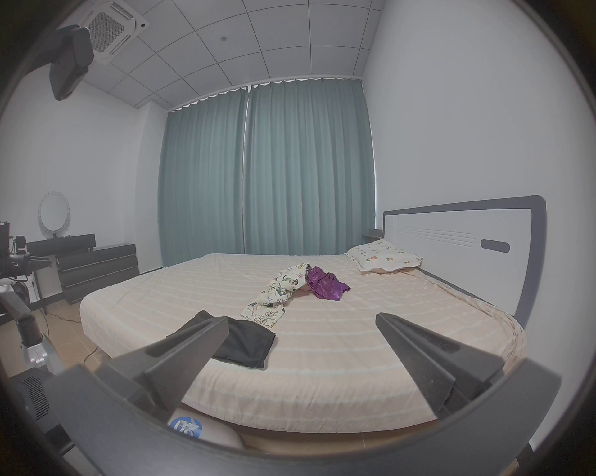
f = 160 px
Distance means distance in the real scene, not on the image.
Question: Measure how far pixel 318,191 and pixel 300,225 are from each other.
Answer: Roughly 18 inches in a straight line.

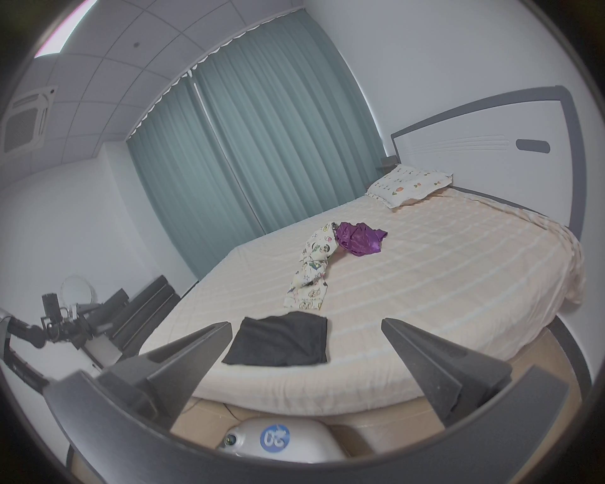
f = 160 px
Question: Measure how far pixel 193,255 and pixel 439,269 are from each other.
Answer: Roughly 115 inches in a straight line.

